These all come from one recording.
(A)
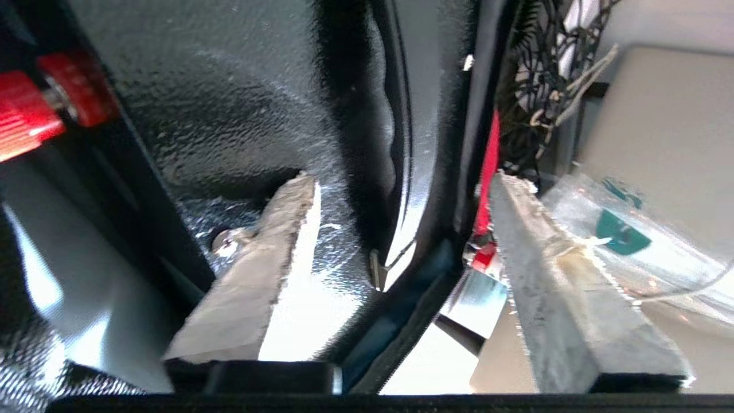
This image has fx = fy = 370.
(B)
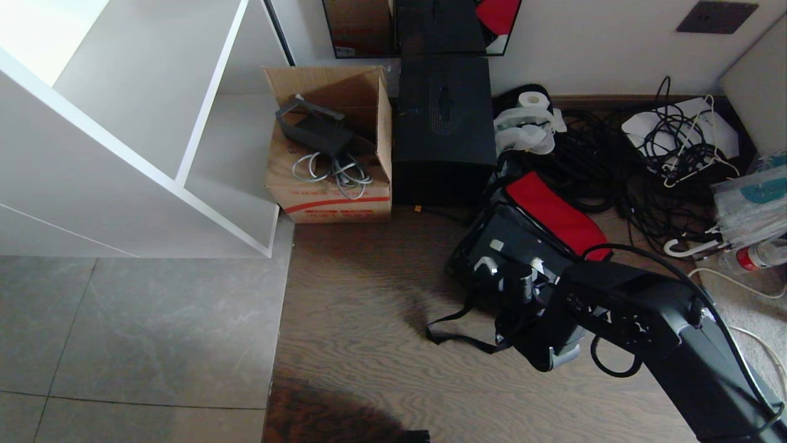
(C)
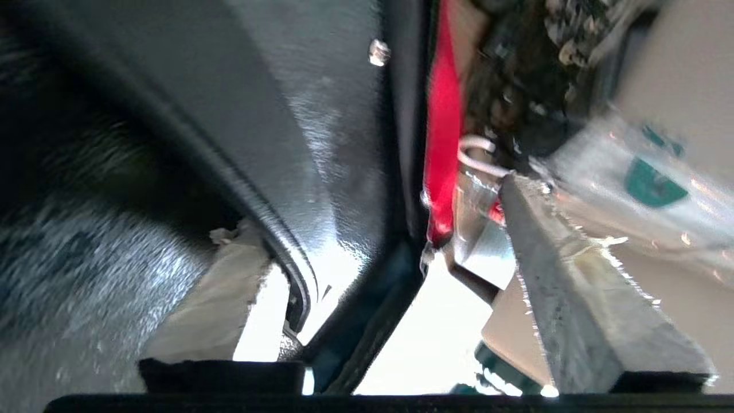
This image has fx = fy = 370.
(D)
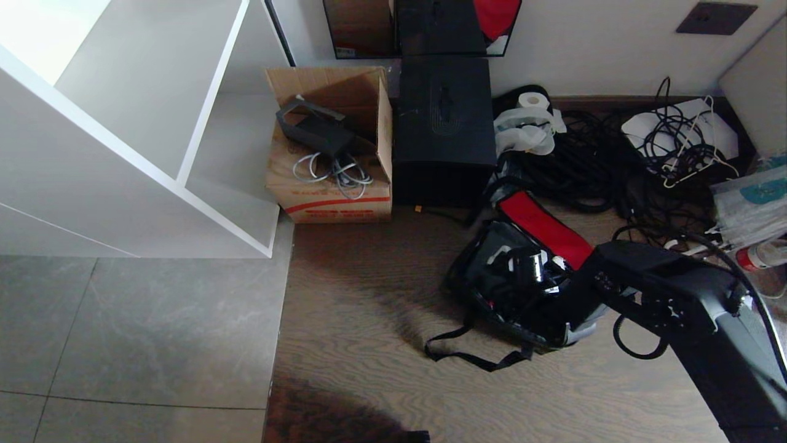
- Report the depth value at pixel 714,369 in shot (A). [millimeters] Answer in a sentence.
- The camera sees pixel 714,369 in shot (A) at a depth of 537 mm.
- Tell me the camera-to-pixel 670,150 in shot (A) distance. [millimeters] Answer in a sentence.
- Measured from the camera, pixel 670,150 in shot (A) is 678 mm away.
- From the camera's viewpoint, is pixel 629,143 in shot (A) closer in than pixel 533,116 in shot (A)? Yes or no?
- No.
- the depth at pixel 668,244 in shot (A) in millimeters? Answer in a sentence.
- The distance from the camera to pixel 668,244 in shot (A) is 513 mm.
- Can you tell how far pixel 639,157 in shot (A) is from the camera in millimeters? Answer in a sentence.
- The distance from the camera to pixel 639,157 in shot (A) is 685 mm.
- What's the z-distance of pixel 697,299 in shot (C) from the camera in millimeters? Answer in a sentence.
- The distance between the lens and pixel 697,299 in shot (C) is 538 mm.
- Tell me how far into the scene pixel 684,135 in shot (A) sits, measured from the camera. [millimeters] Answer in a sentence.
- Pixel 684,135 in shot (A) has a depth from the camera of 673 mm.
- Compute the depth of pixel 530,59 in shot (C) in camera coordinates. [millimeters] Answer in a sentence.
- Measured from the camera, pixel 530,59 in shot (C) is 507 mm away.
